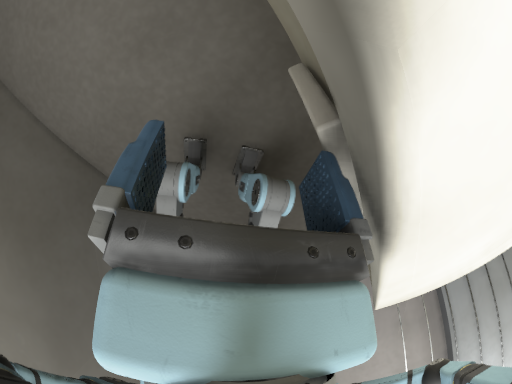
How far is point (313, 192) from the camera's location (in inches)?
5.05

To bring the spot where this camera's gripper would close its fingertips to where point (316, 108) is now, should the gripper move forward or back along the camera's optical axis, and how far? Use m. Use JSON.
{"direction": "forward", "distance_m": 0.023}

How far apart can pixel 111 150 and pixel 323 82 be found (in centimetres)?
131.0

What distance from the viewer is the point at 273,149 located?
1127 millimetres

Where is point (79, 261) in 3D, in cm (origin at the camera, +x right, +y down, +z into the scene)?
(-102.6, 40.4, 86.5)

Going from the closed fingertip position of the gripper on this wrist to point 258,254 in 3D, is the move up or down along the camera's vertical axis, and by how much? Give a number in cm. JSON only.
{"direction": "down", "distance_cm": 4.2}

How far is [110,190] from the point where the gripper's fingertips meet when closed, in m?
0.080

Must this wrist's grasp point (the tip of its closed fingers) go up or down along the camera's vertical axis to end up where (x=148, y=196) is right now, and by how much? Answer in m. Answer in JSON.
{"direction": "down", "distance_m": 0.024}

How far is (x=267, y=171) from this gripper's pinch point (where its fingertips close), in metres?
1.141

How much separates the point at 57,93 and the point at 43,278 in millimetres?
996

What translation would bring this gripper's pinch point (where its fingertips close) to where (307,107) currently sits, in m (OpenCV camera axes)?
(0.052, -0.048, 0.031)

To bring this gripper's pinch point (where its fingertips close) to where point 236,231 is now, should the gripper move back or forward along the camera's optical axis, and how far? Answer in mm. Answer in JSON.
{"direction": "back", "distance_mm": 62}

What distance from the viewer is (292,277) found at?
0.062m

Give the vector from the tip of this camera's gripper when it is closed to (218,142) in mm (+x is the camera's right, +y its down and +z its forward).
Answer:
(-189, -240, 948)

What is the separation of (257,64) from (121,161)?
33.43 inches

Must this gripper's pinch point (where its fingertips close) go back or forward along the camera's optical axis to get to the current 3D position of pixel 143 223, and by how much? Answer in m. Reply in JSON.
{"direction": "back", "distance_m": 0.069}

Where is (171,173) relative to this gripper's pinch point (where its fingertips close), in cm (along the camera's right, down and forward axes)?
(-24.1, -3.3, 45.7)

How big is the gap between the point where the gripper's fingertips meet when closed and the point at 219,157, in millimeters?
1065

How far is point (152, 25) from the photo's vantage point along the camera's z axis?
1.868 feet

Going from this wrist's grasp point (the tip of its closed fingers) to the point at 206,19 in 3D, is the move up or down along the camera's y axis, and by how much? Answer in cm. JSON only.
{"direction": "up", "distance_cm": 62.9}
